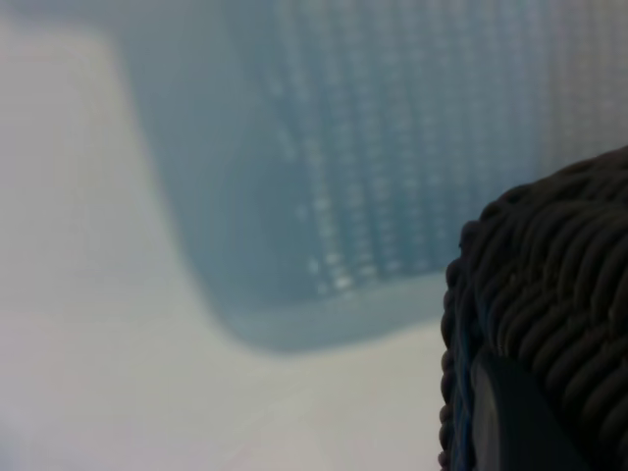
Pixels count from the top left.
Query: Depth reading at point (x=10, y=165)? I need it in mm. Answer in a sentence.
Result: It's 175 mm away.
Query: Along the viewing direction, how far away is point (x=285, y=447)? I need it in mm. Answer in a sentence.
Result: I'd estimate 251 mm.
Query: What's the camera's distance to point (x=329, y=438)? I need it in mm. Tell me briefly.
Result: Around 254 mm.
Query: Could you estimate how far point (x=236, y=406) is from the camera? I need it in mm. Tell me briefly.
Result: Close to 236 mm.
